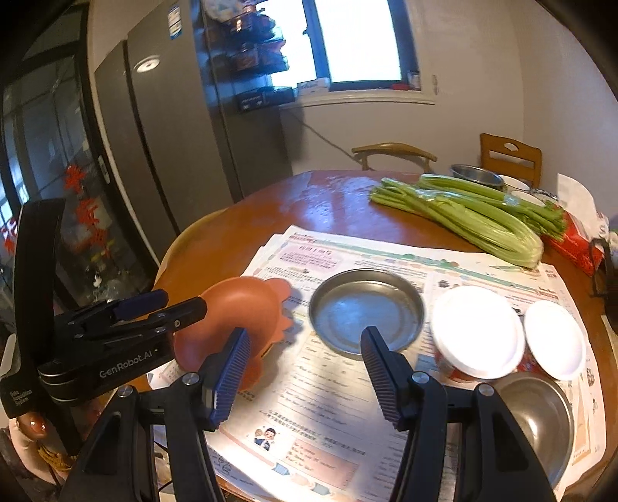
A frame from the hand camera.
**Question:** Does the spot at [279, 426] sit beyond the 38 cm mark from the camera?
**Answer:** No

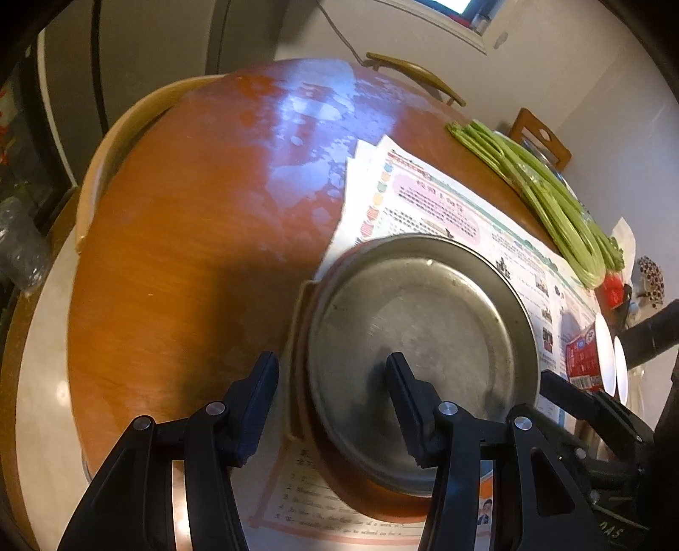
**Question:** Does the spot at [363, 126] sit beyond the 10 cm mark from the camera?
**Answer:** Yes

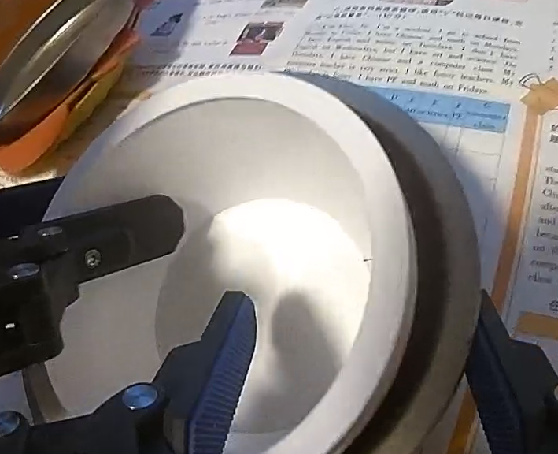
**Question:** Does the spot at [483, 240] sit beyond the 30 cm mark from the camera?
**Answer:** No

